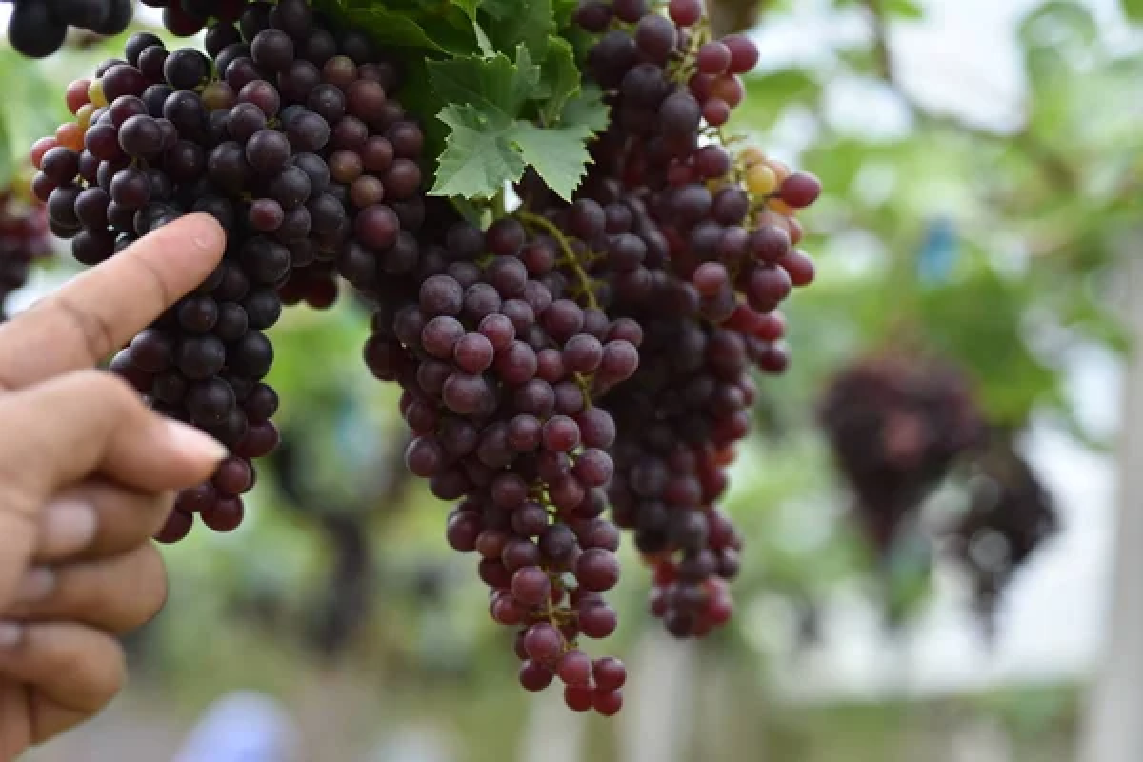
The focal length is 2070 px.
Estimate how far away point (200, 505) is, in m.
0.651
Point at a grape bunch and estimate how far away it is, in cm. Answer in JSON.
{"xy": [515, 429], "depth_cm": 66.6}
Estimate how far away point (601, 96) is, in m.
0.739
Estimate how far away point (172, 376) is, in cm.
64.7
